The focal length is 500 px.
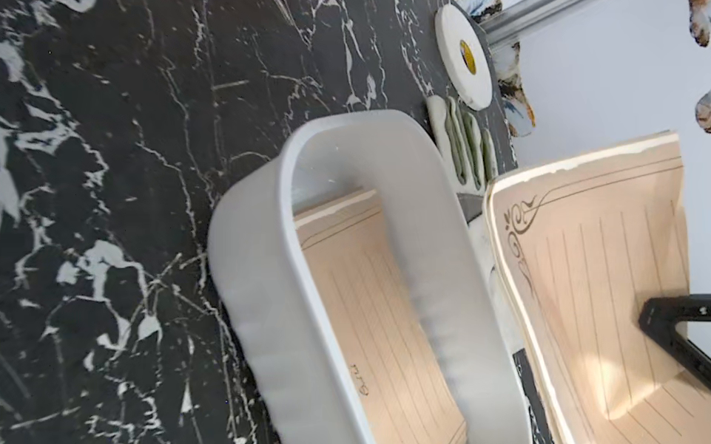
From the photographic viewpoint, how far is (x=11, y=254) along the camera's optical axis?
191mm

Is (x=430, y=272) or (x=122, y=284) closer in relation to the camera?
(x=122, y=284)

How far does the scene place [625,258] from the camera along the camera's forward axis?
0.204 metres

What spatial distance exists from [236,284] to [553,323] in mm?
140

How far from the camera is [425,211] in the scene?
1.081 feet

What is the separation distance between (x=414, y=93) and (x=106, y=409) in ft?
1.175

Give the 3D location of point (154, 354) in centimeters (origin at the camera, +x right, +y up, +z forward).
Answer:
(-7.6, -5.0, 21.7)

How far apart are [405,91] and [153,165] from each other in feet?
0.880

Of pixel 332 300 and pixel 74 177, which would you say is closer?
pixel 74 177

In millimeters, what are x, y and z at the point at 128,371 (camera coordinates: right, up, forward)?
(-82, -53, 207)

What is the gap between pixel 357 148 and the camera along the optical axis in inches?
11.68

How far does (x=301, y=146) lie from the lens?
0.714 ft

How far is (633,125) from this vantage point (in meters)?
0.638

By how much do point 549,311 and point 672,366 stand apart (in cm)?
6.8

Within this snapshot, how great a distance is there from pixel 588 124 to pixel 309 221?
55.0 centimetres

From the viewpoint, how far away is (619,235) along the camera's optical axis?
0.204m

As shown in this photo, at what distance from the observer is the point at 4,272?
0.188m

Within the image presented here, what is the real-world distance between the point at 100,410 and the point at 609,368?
0.681ft

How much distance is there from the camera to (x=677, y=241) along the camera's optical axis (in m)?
0.201

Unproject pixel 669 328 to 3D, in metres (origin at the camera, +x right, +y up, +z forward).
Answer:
(0.139, -0.045, 0.196)

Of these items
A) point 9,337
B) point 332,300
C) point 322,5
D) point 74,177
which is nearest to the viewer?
point 9,337

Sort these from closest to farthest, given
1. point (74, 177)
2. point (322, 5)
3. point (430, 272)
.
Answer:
1. point (74, 177)
2. point (430, 272)
3. point (322, 5)

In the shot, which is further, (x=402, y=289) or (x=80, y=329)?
(x=402, y=289)
